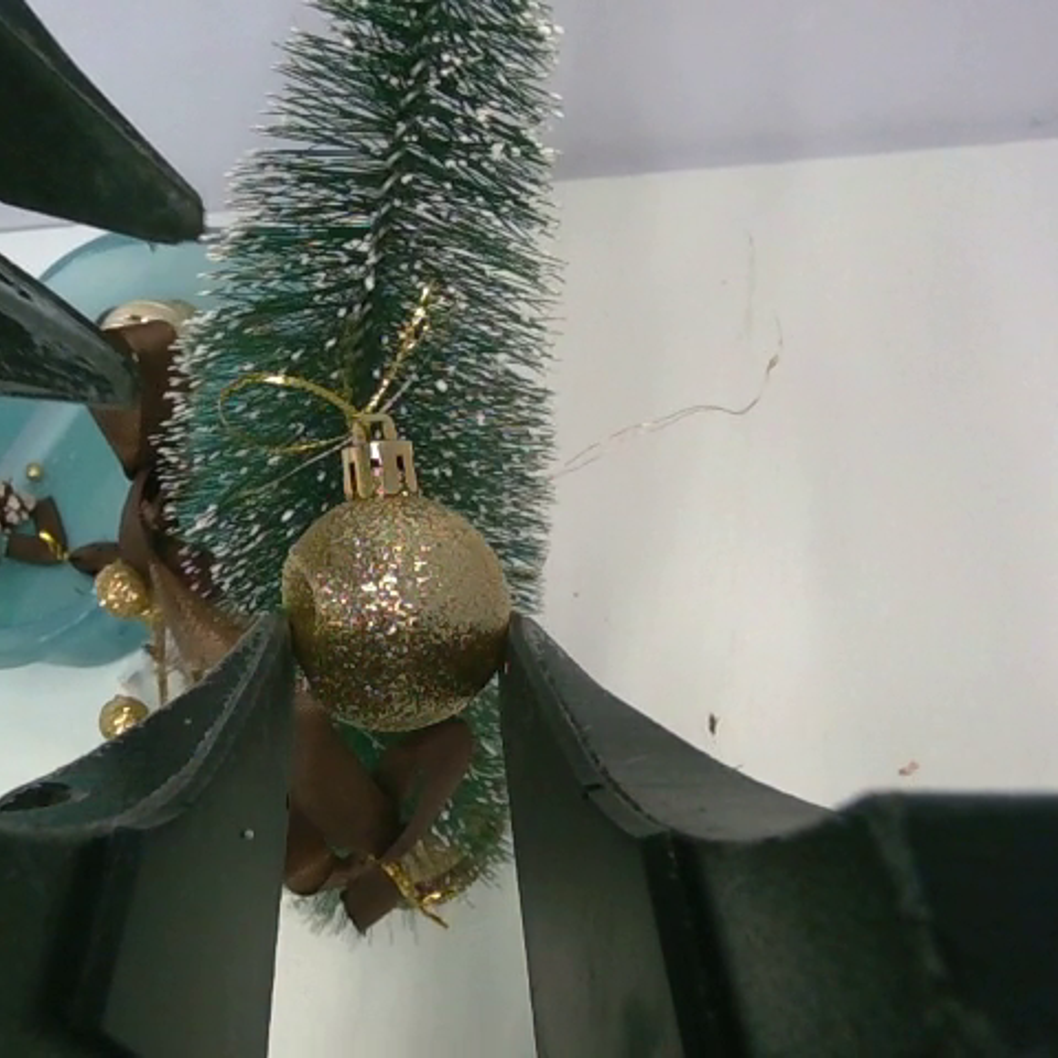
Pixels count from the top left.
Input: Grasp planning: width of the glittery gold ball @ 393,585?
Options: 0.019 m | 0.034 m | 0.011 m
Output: 0.034 m
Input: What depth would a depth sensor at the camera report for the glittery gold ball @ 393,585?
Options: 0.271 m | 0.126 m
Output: 0.126 m
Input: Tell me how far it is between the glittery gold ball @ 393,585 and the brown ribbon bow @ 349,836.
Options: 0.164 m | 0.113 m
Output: 0.113 m
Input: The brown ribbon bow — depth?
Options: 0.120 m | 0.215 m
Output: 0.215 m
